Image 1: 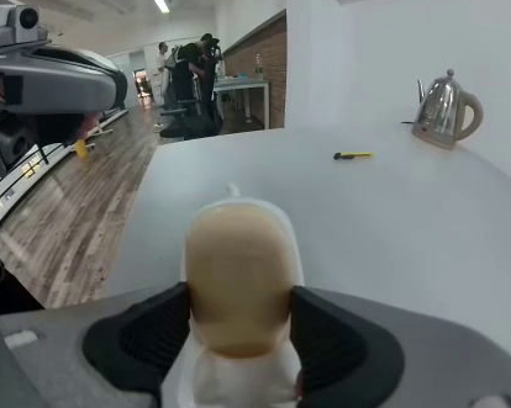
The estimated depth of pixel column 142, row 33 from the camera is 302cm.
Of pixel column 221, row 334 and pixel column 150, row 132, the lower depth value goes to pixel column 221, row 334.
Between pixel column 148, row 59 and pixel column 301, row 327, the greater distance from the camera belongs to pixel column 148, row 59.
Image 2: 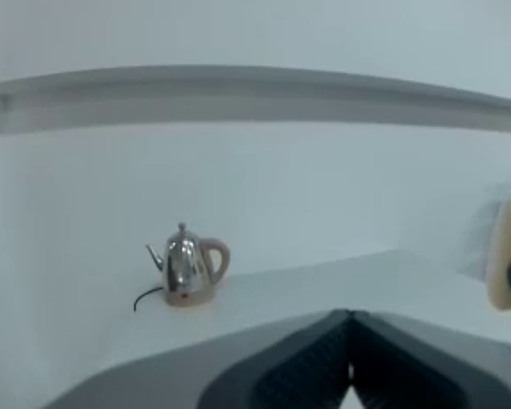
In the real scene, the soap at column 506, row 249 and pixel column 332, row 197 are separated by 85cm, point to point.
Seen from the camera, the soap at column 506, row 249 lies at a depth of 12cm.
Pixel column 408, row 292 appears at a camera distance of 64cm.
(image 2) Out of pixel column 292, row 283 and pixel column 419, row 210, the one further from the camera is pixel column 419, row 210.
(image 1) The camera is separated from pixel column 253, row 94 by 253cm.
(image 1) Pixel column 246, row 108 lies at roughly 309cm from the camera.
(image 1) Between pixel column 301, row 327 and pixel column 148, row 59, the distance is 549cm.
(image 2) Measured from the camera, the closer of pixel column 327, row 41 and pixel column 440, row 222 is pixel column 327, row 41.
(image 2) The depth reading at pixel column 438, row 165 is 98cm.
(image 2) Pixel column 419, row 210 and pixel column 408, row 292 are 50cm apart.
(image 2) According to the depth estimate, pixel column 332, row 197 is 96cm from the camera.
